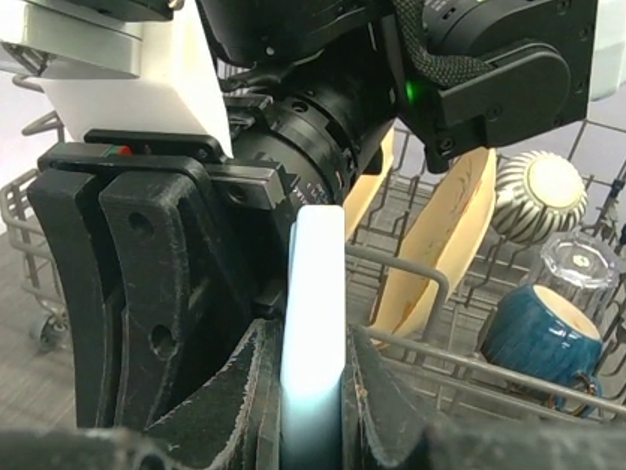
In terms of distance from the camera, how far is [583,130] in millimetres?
698

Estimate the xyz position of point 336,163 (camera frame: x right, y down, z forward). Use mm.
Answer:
(9, -26, 215)

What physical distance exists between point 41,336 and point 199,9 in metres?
0.370

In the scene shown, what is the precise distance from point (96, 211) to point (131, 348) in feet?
0.127

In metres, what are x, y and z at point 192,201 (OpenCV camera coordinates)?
(-0.030, -0.008, 0.148)

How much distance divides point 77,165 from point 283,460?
105 mm

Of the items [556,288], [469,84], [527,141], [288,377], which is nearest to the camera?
[288,377]

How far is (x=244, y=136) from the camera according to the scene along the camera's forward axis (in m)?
0.200

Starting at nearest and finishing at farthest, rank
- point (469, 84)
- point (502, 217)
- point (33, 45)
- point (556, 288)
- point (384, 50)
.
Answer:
point (33, 45), point (469, 84), point (384, 50), point (556, 288), point (502, 217)

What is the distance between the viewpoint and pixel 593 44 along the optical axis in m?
0.230

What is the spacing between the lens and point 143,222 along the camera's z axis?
0.150 meters

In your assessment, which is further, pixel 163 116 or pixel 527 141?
pixel 527 141

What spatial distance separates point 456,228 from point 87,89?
277 mm

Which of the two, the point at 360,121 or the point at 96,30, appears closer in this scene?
the point at 96,30

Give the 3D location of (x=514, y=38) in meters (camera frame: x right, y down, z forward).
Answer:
(0.075, -0.073, 0.218)

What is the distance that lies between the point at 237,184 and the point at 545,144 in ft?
2.407

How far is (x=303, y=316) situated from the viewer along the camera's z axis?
0.111 meters

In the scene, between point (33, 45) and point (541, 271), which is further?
point (541, 271)

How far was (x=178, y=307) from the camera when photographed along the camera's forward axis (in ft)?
0.502

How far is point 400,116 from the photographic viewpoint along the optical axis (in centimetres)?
24.7

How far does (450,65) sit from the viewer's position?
216 millimetres

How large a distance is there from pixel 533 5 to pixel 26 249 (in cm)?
34.8

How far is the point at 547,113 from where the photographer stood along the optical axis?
0.228 metres
